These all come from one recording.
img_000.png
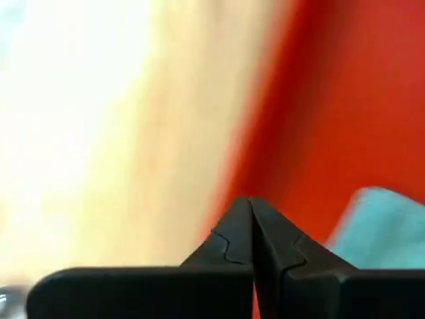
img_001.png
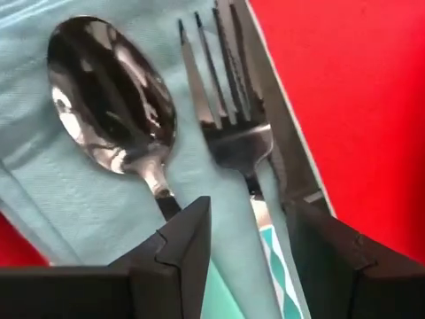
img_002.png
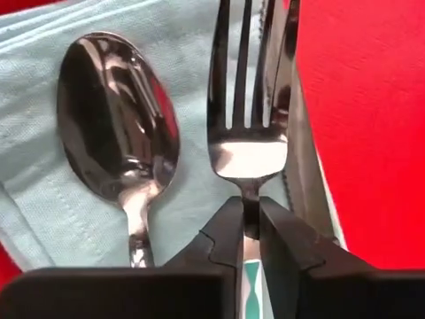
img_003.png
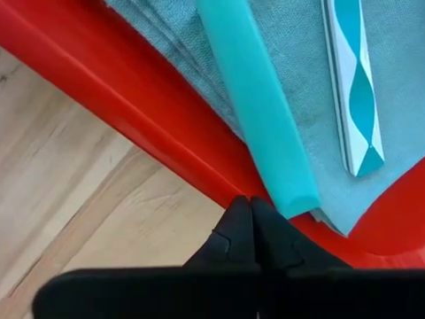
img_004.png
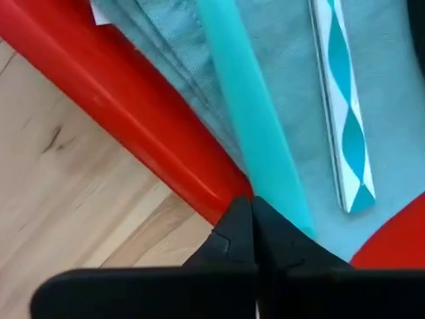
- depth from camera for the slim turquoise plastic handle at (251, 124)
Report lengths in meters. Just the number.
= 0.111
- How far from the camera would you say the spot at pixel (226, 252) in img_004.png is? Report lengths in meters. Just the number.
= 0.064
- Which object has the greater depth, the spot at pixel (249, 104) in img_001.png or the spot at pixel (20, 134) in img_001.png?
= spot at pixel (249, 104) in img_001.png
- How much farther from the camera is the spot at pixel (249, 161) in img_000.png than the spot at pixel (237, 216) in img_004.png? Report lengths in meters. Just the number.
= 0.106
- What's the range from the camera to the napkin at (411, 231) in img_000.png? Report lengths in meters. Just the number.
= 0.149
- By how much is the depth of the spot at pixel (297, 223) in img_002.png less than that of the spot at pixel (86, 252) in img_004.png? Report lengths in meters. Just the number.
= 0.059
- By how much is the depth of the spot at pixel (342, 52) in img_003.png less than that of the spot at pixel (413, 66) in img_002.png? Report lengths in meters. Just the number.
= 0.032
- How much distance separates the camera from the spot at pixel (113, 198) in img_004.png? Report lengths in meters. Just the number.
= 0.131
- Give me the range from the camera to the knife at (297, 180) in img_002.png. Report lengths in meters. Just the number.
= 0.123
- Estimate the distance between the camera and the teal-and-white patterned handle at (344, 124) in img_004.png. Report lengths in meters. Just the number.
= 0.117
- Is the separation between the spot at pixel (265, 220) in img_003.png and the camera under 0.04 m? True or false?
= false
